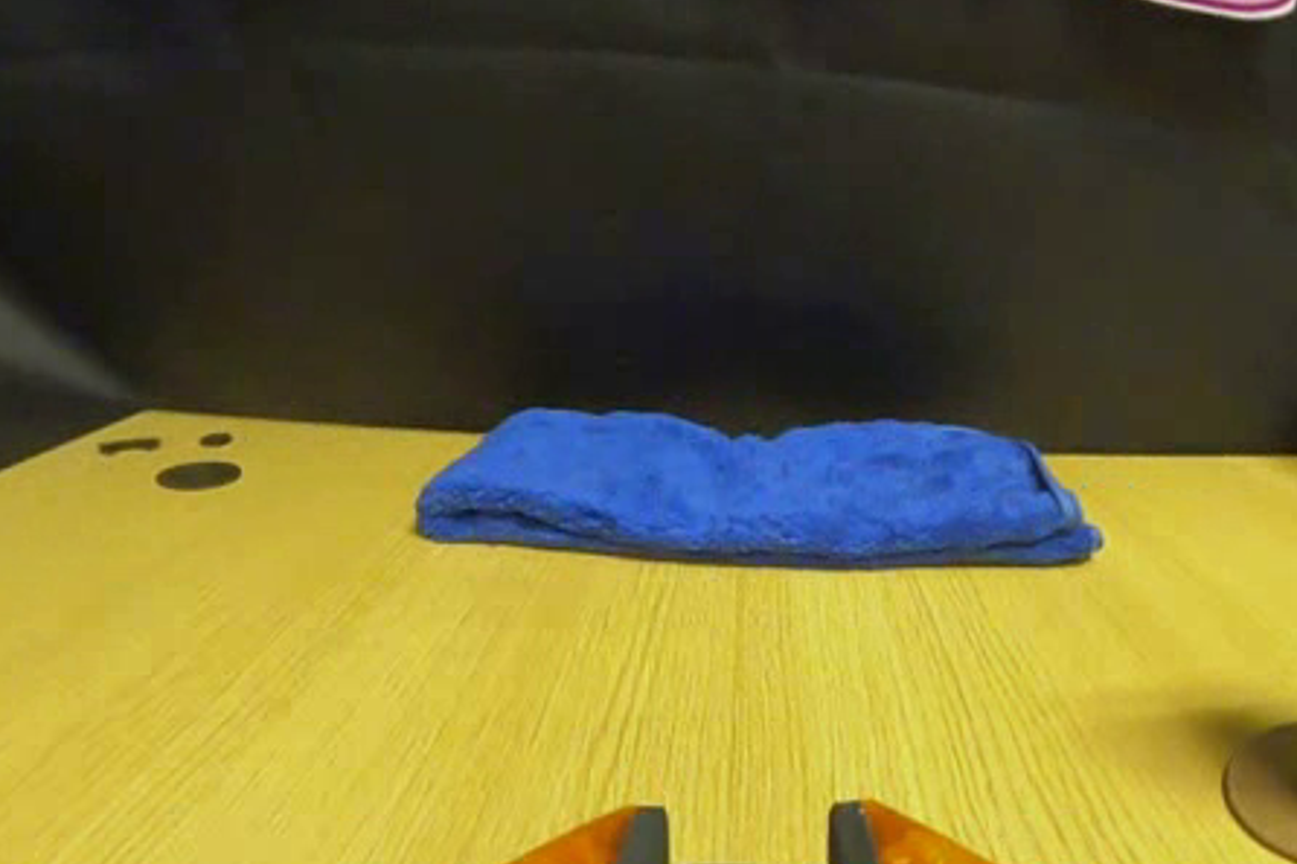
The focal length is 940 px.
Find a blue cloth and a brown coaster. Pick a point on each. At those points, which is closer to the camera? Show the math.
Blue cloth: pixel (606, 484), depth: about 49.7 cm
Brown coaster: pixel (1266, 784), depth: about 24.2 cm
Compare the depths: 24.2 < 49.7
Closer: brown coaster
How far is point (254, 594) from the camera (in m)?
0.36
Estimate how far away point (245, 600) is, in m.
0.36
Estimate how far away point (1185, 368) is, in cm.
63.4
